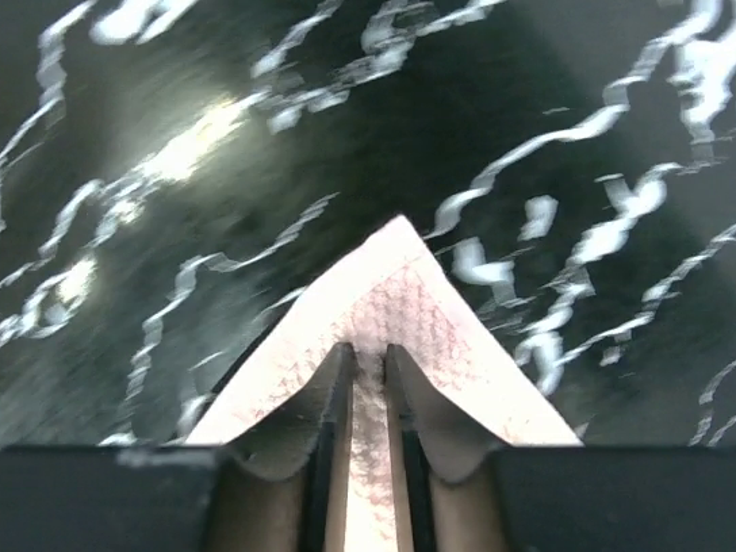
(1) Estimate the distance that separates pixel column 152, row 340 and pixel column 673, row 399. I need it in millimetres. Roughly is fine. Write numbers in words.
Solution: One hundred fifty-five millimetres.
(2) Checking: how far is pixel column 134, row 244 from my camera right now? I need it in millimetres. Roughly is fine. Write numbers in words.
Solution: One hundred forty-four millimetres.
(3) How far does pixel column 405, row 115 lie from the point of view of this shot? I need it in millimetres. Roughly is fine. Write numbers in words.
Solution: One hundred thirty-nine millimetres.
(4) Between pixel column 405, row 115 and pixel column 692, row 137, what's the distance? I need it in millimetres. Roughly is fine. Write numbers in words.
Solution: Seventy-eight millimetres.
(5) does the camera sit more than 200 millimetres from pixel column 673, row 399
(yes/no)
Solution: No.
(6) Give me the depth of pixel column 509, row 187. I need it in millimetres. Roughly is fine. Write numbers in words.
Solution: One hundred forty-four millimetres.
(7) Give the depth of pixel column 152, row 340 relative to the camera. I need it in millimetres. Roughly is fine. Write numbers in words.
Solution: One hundred fifty millimetres.
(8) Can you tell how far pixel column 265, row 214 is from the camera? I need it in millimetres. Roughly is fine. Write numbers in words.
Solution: One hundred forty-four millimetres.
